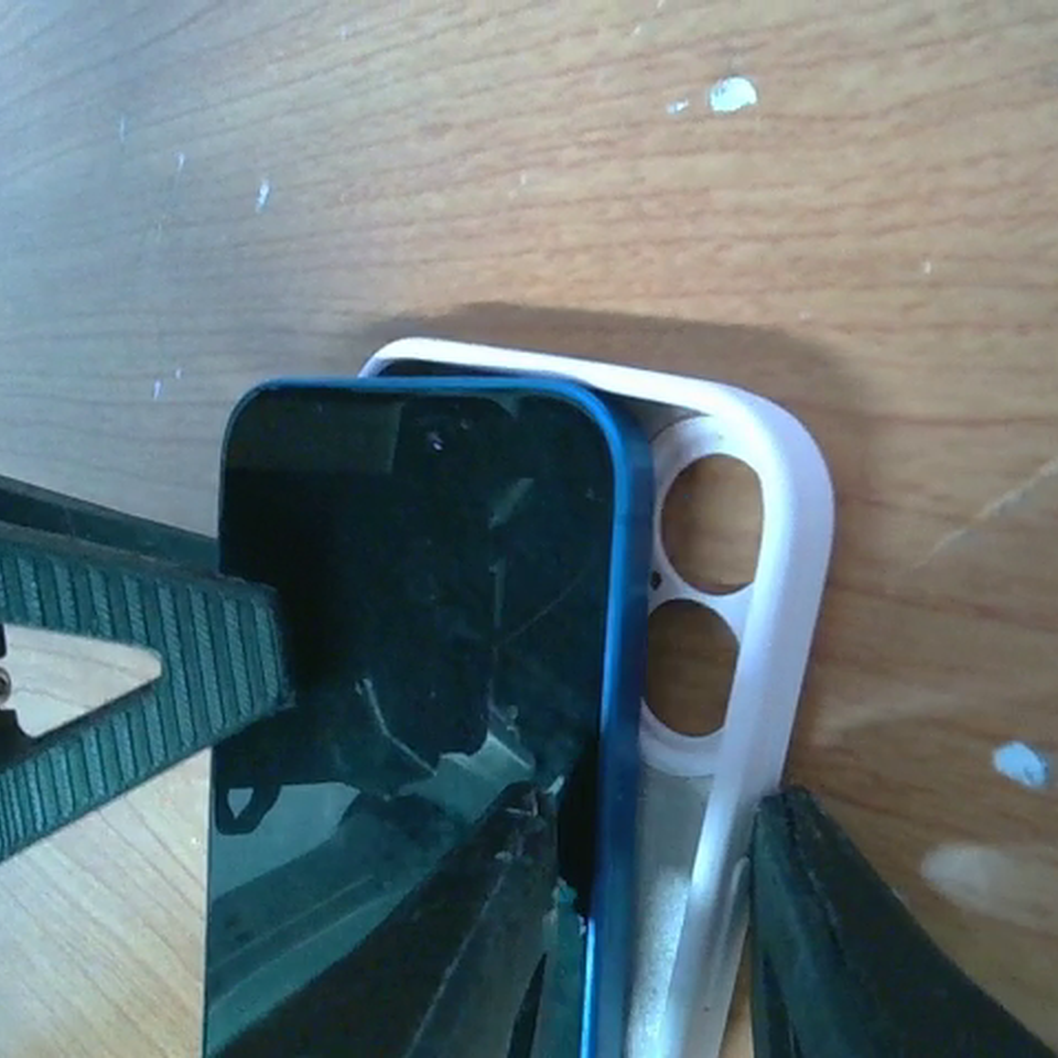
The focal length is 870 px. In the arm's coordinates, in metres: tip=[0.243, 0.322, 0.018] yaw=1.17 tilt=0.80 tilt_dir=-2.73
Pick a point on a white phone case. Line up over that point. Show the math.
White phone case: at (704, 783)
Where the gripper would land: (702, 801)
Gap right in the image ≈ 0.000 m
Gap up in the image ≈ 0.002 m
Image right, in the arm's axes = (cos(yaw), sin(yaw)) = (cos(1.17), sin(1.17)) = (0.390, 0.921)
Image up, in the arm's axes = (-sin(yaw), cos(yaw)) = (-0.921, 0.390)
Move = gap right * image right + gap up * image up = 0.000 * (0.390, 0.921) + 0.002 * (-0.921, 0.390) = (-0.002, 0.001) m
Goal = tip + move = (0.243, 0.322) + (-0.002, 0.001) = (0.241, 0.323) m
Distance to move = sqrt((-0.002)^2 + 0.001^2) = 0.002 m
Already lined up (within 0.02 m)? 0.002 < 0.02, so yes
